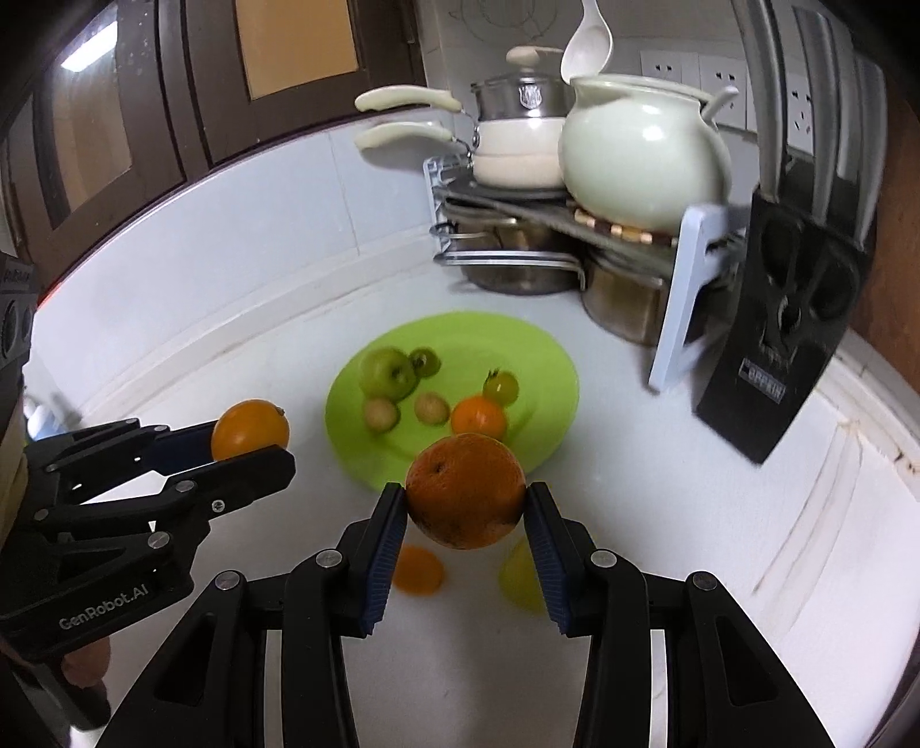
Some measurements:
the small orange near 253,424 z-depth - 12.1 cm
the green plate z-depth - 36.1 cm
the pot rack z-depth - 18.8 cm
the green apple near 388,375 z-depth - 29.2 cm
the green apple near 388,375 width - 5.1 cm
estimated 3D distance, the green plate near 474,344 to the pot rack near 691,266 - 22.4 cm
